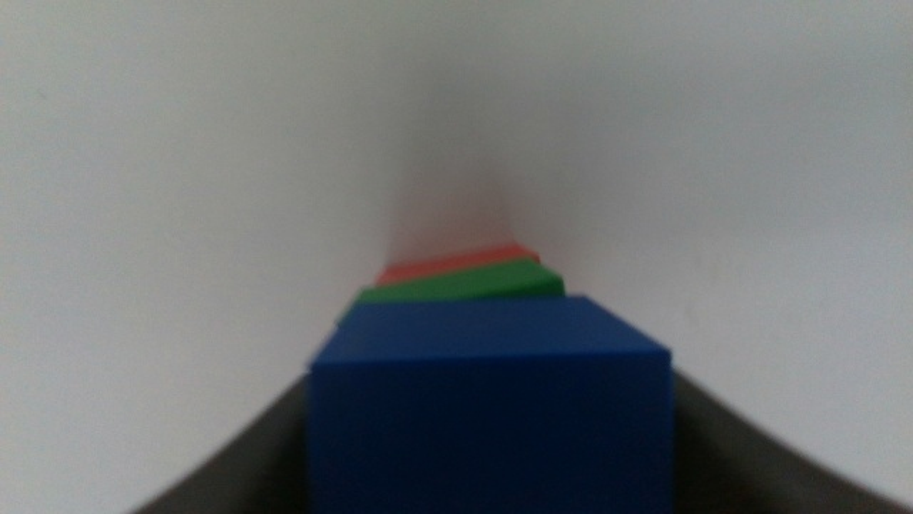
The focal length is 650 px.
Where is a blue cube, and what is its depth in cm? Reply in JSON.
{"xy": [490, 401], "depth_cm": 9.5}
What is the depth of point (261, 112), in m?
0.228
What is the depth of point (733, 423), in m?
0.091
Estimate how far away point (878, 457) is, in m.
0.248
